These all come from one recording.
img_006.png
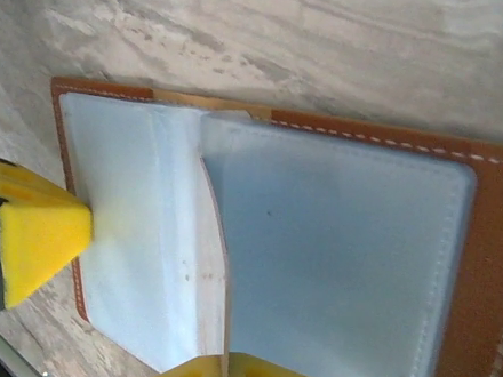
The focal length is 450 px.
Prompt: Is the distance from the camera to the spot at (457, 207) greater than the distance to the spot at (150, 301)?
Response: no

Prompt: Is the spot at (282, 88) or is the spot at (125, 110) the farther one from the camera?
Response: spot at (125, 110)

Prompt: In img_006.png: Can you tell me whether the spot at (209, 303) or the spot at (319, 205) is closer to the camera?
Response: spot at (319, 205)

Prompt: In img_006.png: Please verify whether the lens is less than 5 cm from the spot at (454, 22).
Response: no

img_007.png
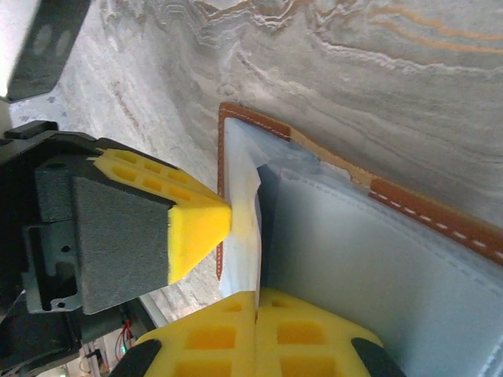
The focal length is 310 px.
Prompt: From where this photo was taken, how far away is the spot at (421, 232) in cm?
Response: 7.2

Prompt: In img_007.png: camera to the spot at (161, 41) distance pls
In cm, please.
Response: 18.6

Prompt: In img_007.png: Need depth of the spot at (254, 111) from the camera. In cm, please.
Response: 12.9

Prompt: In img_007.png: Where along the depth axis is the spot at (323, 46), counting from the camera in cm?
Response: 9.7

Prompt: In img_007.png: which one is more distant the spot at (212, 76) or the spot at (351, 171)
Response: spot at (212, 76)

